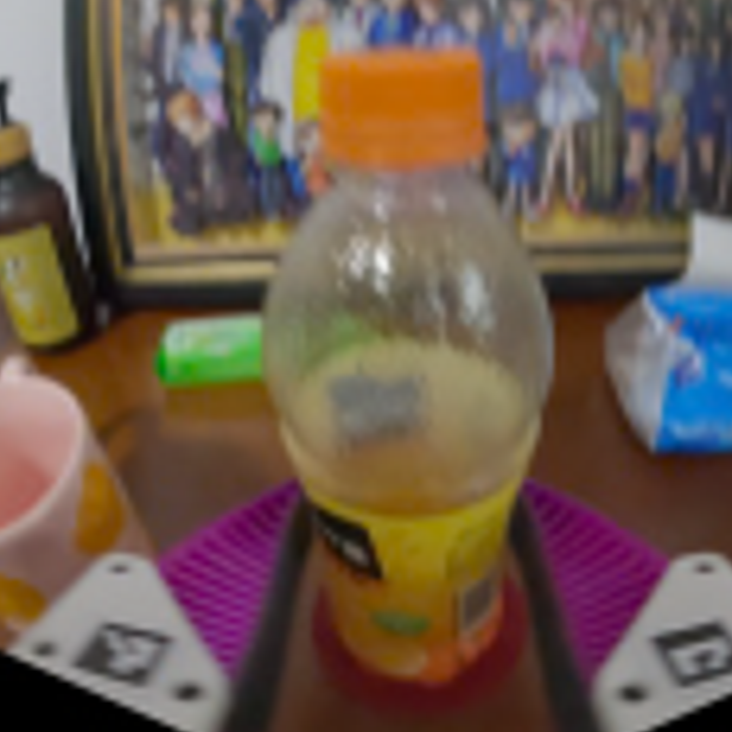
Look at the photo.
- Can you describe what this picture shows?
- A gripper is reaching around a plastic drink bottle on a brown table, with a mug, a dark bottle, a blue pack and a framed cartoon picture around it.
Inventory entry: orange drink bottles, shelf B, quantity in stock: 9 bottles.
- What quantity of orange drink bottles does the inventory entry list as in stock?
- The entry lists 9 bottles in stock.
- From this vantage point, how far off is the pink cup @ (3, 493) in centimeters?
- Approximately 22.1 centimeters
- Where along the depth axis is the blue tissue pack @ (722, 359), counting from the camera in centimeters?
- Approximately 26.1 centimeters
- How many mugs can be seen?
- There is one mug.
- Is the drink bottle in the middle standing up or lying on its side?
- It is standing upright.
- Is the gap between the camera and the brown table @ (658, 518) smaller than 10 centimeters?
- No
